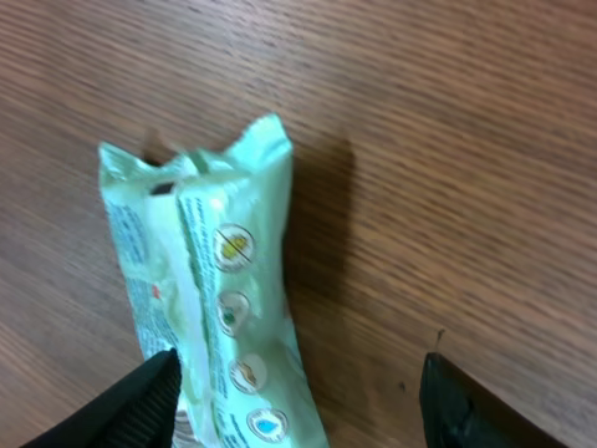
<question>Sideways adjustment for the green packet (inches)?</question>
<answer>My estimate is 1 in to the left.</answer>
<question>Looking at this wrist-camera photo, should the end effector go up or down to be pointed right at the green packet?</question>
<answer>Move the hand up.</answer>
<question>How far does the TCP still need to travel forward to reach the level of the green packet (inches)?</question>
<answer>About 1 in.</answer>
